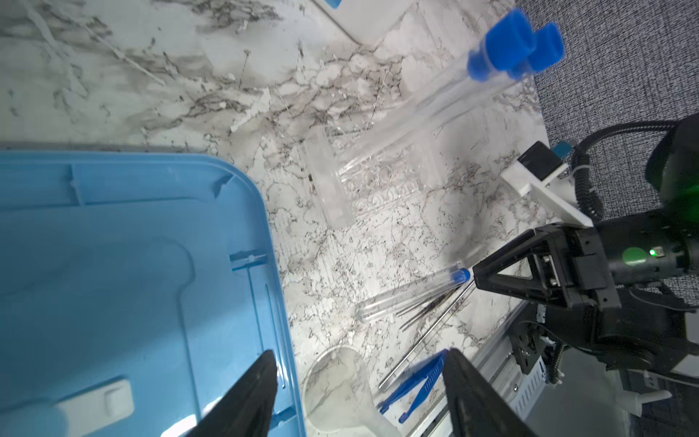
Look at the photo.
Which lies at a shorter distance from the camera: the blue cap at column 508, row 44 or the lid at column 142, row 299?
the blue cap
I'd like to know the width of the blue cap at column 508, row 44.
roughly 1.5 centimeters
